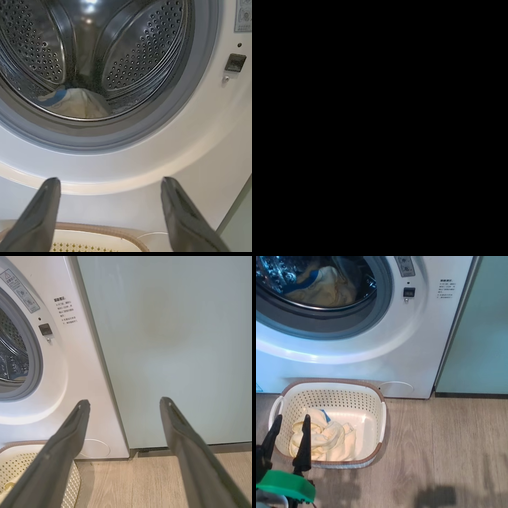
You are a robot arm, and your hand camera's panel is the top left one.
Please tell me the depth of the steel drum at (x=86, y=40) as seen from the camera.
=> 39.7 cm
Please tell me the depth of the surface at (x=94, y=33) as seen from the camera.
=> 39.2 cm
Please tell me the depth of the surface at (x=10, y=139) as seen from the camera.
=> 40.0 cm
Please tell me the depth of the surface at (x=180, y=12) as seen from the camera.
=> 34.2 cm
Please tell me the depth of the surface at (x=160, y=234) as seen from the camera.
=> 51.7 cm
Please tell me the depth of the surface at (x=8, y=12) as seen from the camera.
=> 36.5 cm
